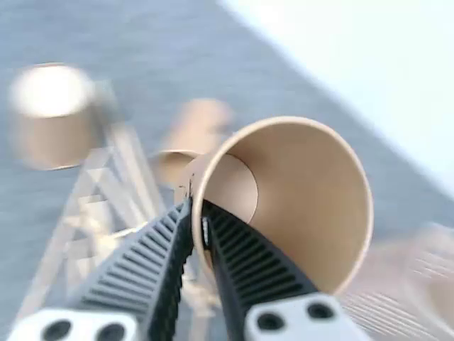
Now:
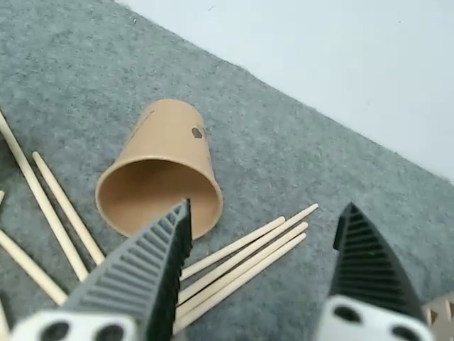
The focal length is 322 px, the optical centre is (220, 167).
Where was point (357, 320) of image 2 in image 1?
on the gripper
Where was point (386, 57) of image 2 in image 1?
[363, 68]
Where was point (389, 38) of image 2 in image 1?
[366, 55]
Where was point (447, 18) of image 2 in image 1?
[415, 48]
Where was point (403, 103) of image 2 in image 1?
[372, 105]
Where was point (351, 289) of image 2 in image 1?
on the gripper
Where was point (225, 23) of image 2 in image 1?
[241, 19]
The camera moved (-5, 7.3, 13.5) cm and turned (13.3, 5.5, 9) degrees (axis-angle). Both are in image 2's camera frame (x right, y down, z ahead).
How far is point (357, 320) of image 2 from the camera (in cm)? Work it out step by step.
Match in image 1: it moves with the camera, so can't triangulate
Estimated depth ≈ 7.3 cm
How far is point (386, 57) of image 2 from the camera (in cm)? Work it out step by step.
Match in image 1: (363, 68)
Lens distortion: small
Corrected for the turn = (363, 68) rotated by (-13.3, -5.5, -9) degrees = (312, 131)
Shift in x = 312 - 386 = -74 px
Pixels from centre = 312 - 220 = 92 px
Depth = (focal length · move right - pixels from centre · move ahead) / shift = (322 · (-5) - 92 · 13.5) / (-74) = (-1610 - 1242) / (-74) = -2852 / (-74) = 38.5 cm
